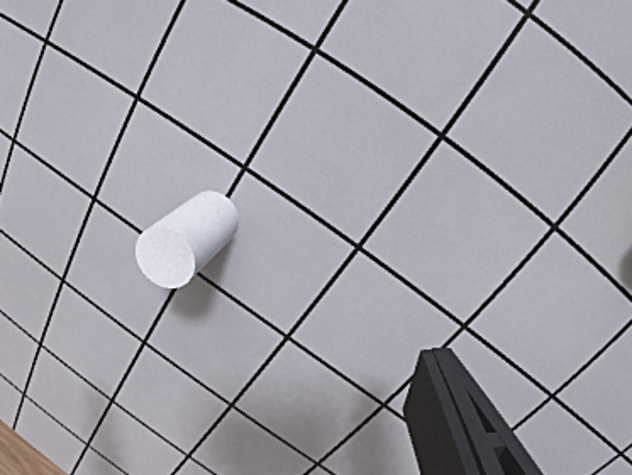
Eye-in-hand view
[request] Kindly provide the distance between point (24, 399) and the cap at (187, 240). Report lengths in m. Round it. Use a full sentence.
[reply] The Euclidean distance from point (24, 399) to the cap at (187, 240) measures 0.14 m.
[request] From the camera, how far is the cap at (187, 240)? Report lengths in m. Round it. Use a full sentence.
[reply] In this image, the depth of the cap at (187, 240) is roughly 0.12 m.
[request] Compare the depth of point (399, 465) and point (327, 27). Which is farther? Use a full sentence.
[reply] Between point (327, 27) and point (399, 465), the one that lies farther from the camera is point (399, 465).
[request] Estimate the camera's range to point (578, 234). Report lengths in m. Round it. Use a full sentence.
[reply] Relative to the camera, point (578, 234) sits at a depth of 0.12 m.
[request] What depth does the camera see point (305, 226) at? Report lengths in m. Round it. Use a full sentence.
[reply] Seen from the camera, point (305, 226) lies at a depth of 0.14 m.
